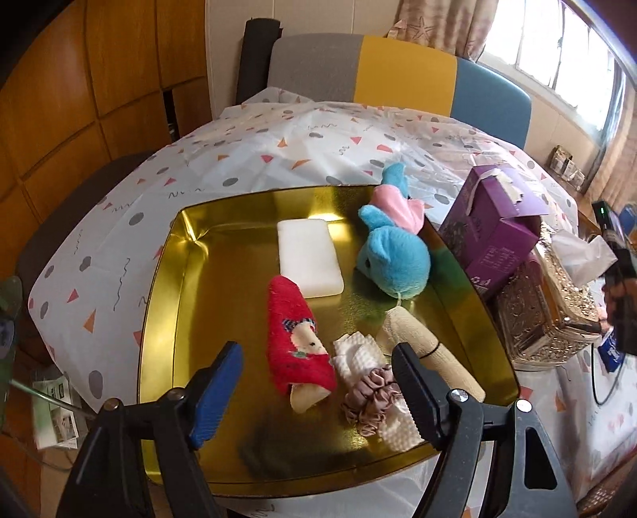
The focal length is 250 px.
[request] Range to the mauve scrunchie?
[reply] 14.7 centimetres.
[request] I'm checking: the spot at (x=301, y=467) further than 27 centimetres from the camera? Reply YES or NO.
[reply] NO.
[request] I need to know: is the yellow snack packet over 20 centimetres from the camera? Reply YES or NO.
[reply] Not in view.
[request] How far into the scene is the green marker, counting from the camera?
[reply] No green marker in this image.
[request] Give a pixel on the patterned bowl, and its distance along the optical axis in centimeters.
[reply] Not in the image.
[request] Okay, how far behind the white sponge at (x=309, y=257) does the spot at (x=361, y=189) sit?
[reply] 4.3 centimetres.
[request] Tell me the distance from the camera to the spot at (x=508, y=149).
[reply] 56.0 centimetres.
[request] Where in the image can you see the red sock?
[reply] (x=296, y=334)
